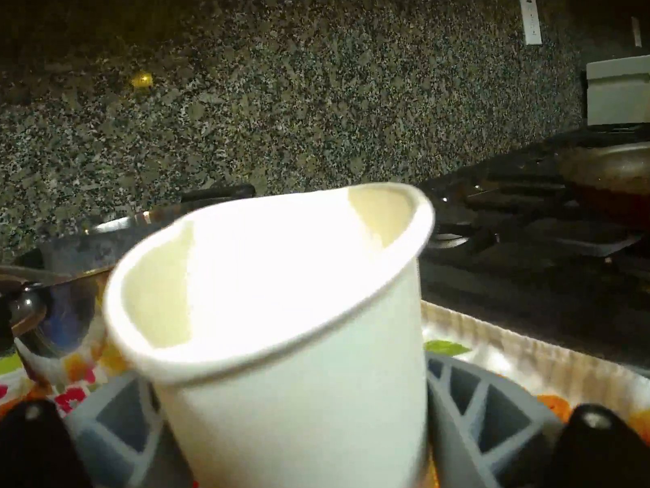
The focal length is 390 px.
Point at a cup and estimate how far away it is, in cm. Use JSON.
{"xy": [291, 427], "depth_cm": 6.5}
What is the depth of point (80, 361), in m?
0.22
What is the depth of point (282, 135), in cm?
55.3
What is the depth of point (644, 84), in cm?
85.2
